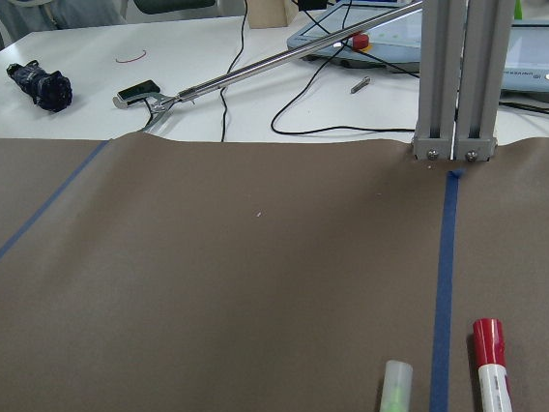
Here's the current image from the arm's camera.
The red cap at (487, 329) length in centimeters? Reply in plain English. Probably 2.8 centimeters.
